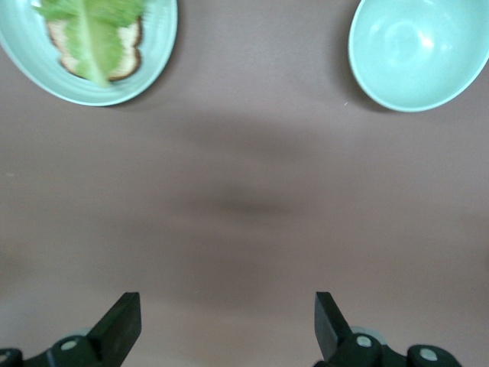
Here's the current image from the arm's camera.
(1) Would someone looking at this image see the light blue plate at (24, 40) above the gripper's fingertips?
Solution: Yes.
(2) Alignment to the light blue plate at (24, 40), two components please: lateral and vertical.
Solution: 23.8 centimetres left, 21.1 centimetres up.
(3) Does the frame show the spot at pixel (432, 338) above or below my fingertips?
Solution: Below.
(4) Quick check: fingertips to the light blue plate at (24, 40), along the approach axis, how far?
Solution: 18.4 centimetres.
